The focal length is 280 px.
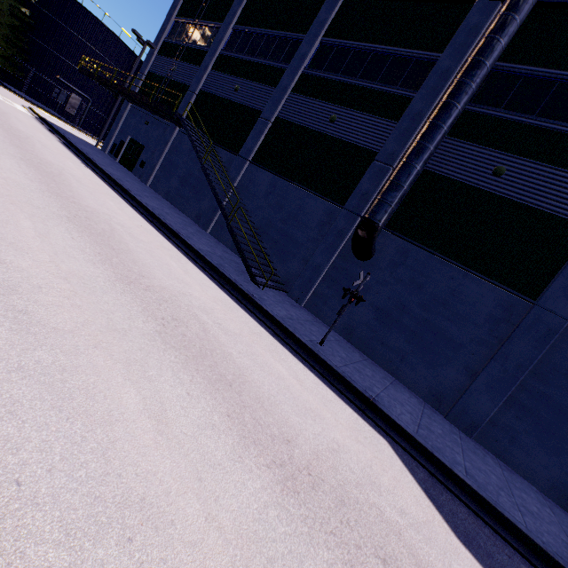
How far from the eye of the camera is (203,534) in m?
2.57

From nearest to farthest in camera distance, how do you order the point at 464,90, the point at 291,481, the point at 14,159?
the point at 291,481
the point at 14,159
the point at 464,90

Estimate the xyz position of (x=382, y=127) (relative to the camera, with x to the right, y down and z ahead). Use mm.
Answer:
(4600, -7282, 13203)

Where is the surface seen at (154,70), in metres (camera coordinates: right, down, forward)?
(-10.81, -17.86, 23.77)

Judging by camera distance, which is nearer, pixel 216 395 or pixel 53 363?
pixel 53 363

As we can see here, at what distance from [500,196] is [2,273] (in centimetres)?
1405

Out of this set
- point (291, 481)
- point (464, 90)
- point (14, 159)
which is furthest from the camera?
point (464, 90)

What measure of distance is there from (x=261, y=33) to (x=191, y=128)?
8.09m

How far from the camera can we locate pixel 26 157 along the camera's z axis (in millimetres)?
10367

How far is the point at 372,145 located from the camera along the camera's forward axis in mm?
13320

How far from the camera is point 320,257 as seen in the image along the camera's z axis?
529 inches

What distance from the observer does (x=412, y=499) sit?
16.3 feet

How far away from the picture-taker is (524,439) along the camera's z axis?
360 inches

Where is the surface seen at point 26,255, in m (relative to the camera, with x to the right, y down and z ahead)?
(-4.44, -0.50, 4.89)

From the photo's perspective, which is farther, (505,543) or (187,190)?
(187,190)

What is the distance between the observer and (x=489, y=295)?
1022 cm

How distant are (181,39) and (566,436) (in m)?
32.7

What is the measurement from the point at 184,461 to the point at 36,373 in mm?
1849

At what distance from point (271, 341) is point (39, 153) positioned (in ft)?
42.5

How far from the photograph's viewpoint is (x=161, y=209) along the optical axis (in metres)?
15.7

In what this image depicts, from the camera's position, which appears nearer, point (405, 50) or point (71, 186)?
point (71, 186)

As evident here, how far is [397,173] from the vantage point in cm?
1100

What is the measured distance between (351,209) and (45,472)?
1289cm
